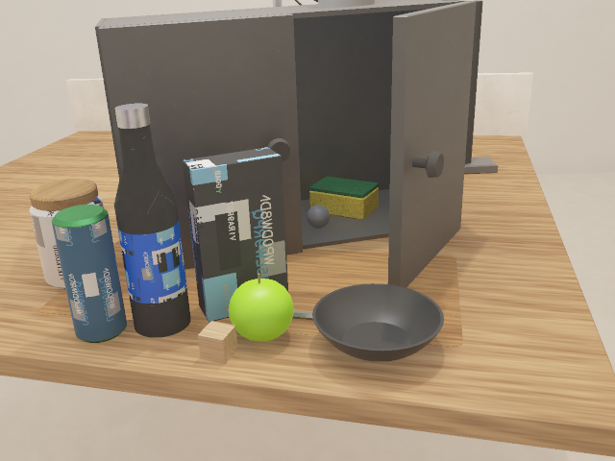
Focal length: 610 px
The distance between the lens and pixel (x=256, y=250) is 63.6 cm.
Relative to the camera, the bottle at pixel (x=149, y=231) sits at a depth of 57.4 cm.
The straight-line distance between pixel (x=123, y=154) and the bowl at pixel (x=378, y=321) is 30.1 cm.
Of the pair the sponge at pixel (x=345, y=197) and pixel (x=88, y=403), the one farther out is pixel (x=88, y=403).
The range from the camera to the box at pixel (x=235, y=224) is 61.6 cm.
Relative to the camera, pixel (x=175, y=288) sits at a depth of 60.9 cm.
